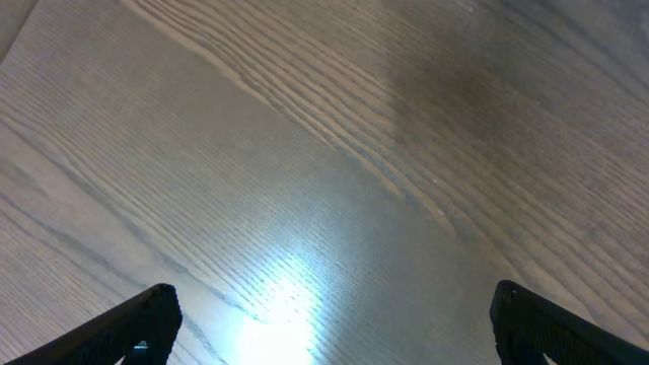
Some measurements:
Query: I'd like to know which is nearer the camera: the spot at <6, 204> or the spot at <466, 76>.
Result: The spot at <466, 76>.
Query: Give me the range from the camera to the spot at <278, 230>.
Result: 334 mm or so.
Query: Please tell me the depth of the spot at <336, 297> as seen from the camera.
Result: Approximately 327 mm.
Query: Depth to the spot at <306, 252>, please.
Result: The spot at <306, 252> sits about 331 mm away.
Query: Guess how far the spot at <120, 270> is from the lens.
Result: I'd say 357 mm.
Query: I'm checking: the spot at <286, 173> further than 600 mm from the camera? Return a boolean.
Result: False
